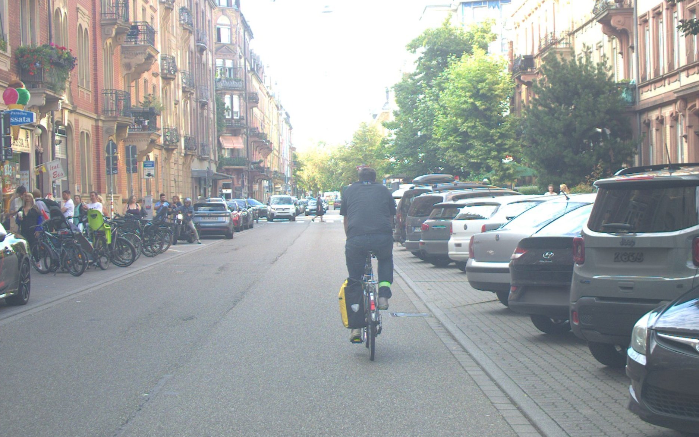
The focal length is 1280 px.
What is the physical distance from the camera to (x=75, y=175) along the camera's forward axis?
36113 millimetres

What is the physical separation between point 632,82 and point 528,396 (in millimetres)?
39556

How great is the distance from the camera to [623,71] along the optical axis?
5230 cm

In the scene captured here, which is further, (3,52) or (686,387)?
(3,52)

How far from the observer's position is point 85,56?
37.0m

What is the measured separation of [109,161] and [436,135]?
36.0 meters

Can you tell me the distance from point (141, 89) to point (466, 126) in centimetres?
2086

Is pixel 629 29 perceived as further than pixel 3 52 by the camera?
Yes

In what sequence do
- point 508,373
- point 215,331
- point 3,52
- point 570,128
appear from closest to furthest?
1. point 508,373
2. point 215,331
3. point 3,52
4. point 570,128

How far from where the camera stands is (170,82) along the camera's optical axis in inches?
2472

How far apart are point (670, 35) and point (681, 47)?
1.90 meters

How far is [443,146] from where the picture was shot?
73785 mm

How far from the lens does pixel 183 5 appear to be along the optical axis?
64.6 meters

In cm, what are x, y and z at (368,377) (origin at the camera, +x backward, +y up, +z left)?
(-1107, -137, -16)

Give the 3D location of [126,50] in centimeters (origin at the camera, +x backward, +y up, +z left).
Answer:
(-4904, 639, 858)

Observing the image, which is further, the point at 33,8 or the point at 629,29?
the point at 629,29

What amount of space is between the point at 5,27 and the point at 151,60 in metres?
19.3

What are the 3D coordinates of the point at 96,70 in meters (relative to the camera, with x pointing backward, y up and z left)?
(-44.17, 5.09, 8.75)

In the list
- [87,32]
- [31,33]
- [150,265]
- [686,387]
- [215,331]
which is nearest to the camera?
[686,387]

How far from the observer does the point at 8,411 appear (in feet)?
30.0

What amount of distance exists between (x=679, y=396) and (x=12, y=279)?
11802 mm

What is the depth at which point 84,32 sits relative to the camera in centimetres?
4179

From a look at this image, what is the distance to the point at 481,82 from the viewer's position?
2570 inches
